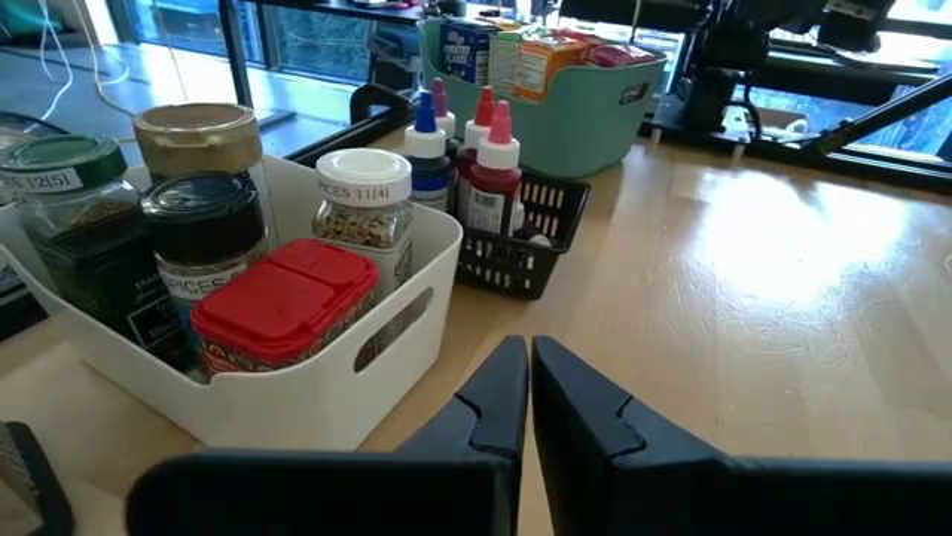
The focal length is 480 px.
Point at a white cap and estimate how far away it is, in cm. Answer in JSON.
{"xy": [362, 173], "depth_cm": 22.0}
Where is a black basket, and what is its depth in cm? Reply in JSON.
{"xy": [507, 265], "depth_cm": 32.5}
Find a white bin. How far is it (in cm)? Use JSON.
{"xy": [308, 407], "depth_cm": 18.2}
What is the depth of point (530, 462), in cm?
22.7
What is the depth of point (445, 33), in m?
0.589
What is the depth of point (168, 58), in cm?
351.8
